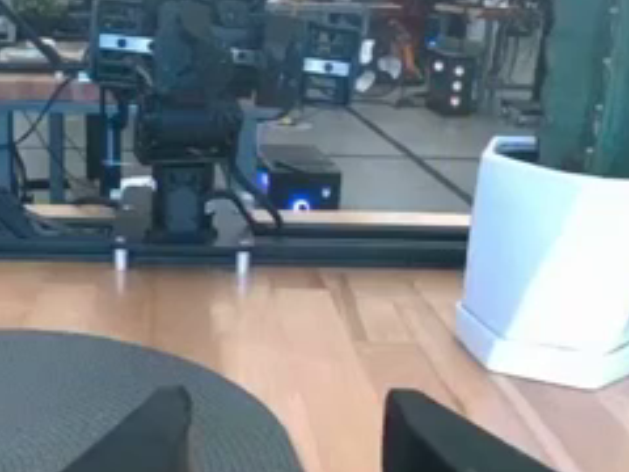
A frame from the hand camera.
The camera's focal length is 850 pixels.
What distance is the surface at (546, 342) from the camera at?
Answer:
57.7 centimeters
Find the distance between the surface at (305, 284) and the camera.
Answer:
73.3 centimeters
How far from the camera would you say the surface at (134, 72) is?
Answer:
57.7 centimeters
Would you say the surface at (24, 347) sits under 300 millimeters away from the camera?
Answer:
nope
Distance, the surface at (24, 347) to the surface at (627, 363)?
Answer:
40.8 centimeters
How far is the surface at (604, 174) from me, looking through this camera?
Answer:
57.3 centimeters
